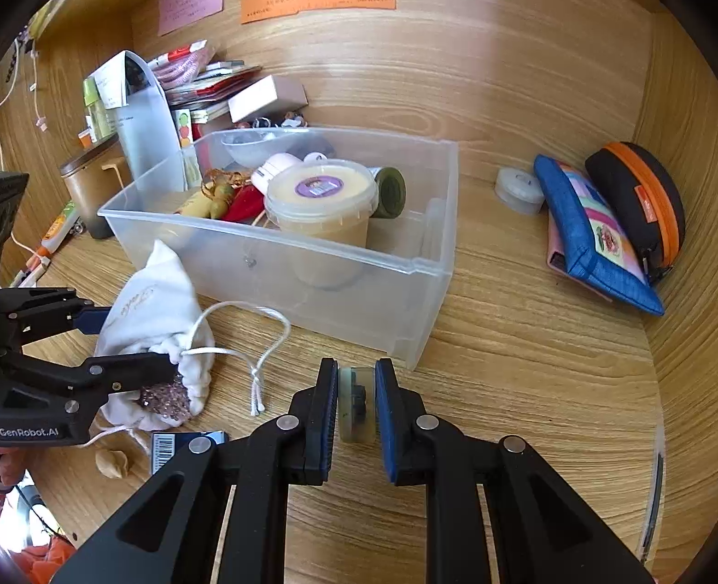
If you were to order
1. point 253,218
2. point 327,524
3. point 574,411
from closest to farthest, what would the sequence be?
point 327,524, point 574,411, point 253,218

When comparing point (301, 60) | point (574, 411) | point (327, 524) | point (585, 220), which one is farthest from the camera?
point (301, 60)

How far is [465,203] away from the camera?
28.7cm

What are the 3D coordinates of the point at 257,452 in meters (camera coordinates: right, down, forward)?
(-0.026, 0.042, 0.062)

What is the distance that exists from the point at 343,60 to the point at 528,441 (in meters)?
0.413

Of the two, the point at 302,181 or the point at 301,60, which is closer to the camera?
the point at 302,181

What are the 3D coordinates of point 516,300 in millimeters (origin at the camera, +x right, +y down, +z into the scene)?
(122, 6, 196)

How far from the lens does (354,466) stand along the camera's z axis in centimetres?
12.1

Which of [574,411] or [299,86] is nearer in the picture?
[574,411]

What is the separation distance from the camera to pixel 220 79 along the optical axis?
22.9cm

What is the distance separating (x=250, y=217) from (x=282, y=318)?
0.122 m

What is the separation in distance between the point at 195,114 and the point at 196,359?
11.81 inches

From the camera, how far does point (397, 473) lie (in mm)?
64

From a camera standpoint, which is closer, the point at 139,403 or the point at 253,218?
the point at 139,403

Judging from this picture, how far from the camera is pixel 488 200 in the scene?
0.970 ft

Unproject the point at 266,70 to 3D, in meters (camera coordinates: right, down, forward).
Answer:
(-0.125, -0.307, 0.288)

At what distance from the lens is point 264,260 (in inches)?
5.14

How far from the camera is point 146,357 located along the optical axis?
0.112m

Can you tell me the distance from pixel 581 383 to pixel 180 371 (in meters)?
0.250

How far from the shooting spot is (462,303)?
0.193 m

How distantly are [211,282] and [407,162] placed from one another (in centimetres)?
18.4

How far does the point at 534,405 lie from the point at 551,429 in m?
0.020

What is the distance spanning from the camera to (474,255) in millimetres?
229
